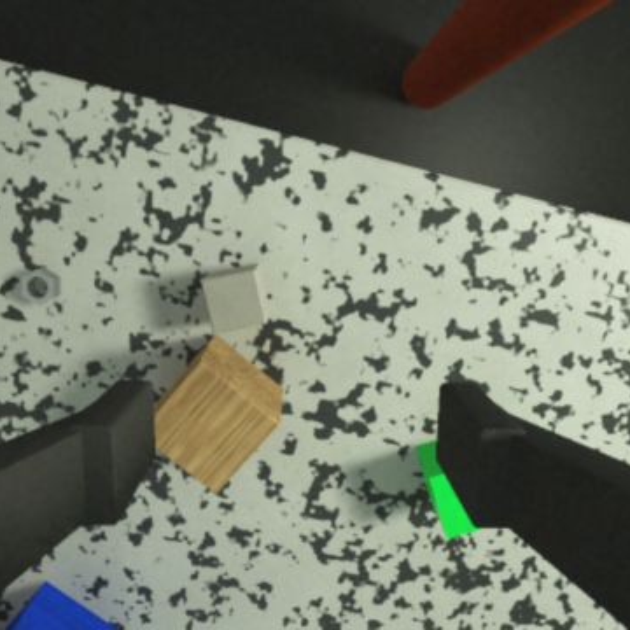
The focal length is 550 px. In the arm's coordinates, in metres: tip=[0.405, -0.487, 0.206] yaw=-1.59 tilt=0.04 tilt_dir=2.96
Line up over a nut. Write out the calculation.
Nut: pixel (34, 293)
Where the gripper would land: (298, 305)
Error right in the image ≈ -0.136 m
Error up in the image ≈ 0.005 m
Image right, in the arm's axes = (cos(yaw), sin(yaw)) = (cos(-1.59), sin(-1.59)) = (-0.019, -1.000)
Image up, in the arm's axes = (-sin(yaw), cos(yaw)) = (1.000, -0.019)
Move = error right × image right + error up × image up = -0.136 × (-0.019, -1.000) + 0.005 × (1.000, -0.019) = (0.008, 0.136) m
Target = tip + move = (0.405, -0.487) + (0.008, 0.136) = (0.413, -0.351) m
Distance to move = √(0.008² + 0.136²) = 0.136 m
Lined up before the move (within 0.02 m)? 0.136 ≥ 0.02, so no
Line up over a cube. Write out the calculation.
Cube: pixel (235, 298)
Where the gripper would land: (298, 305)
Error right in the image ≈ -0.030 m
Error up in the image ≈ 0.008 m
Image right, in the arm's axes = (cos(yaw), sin(yaw)) = (cos(-1.59), sin(-1.59)) = (-0.019, -1.000)
Image up, in the arm's axes = (-sin(yaw), cos(yaw)) = (1.000, -0.019)
Move = error right × image right + error up × image up = -0.030 × (-0.019, -1.000) + 0.008 × (1.000, -0.019) = (0.009, 0.030) m
Target = tip + move = (0.405, -0.487) + (0.009, 0.030) = (0.414, -0.457) m
Distance to move = √(0.009² + 0.030²) = 0.031 m
Lined up before the move (within 0.02 m)? 0.031 ≥ 0.02, so no
